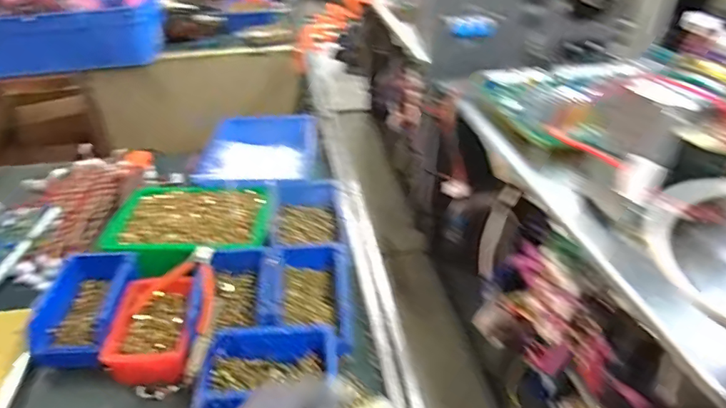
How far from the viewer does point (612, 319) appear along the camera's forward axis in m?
0.461

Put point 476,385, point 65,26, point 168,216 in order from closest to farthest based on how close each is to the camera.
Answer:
point 476,385 → point 168,216 → point 65,26

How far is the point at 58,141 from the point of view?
2.139 meters

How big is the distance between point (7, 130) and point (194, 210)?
5.793 feet

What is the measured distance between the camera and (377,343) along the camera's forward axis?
0.675m

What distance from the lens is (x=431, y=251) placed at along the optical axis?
80.8 centimetres

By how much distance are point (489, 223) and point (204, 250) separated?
380 millimetres

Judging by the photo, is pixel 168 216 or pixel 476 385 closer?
pixel 476 385

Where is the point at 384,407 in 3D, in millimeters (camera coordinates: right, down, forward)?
(23, 236, 568)

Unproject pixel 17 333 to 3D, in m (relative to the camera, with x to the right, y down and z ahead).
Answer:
(-0.471, 0.177, 0.613)

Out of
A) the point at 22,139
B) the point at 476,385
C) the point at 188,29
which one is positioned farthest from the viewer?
the point at 22,139

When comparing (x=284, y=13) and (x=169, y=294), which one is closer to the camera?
(x=169, y=294)

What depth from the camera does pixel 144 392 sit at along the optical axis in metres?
0.561

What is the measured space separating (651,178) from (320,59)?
4.591 feet

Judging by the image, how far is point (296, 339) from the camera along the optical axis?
22.47 inches

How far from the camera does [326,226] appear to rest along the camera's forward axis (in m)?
0.814

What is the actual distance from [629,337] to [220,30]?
1843 mm

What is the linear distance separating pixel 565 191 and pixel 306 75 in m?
1.274

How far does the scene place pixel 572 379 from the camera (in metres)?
0.545

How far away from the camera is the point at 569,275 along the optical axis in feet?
1.676

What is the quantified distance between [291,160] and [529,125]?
0.561m

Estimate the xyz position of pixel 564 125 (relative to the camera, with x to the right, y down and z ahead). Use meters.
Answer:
(0.189, -0.074, 0.495)

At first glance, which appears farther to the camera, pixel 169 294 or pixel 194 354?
pixel 169 294
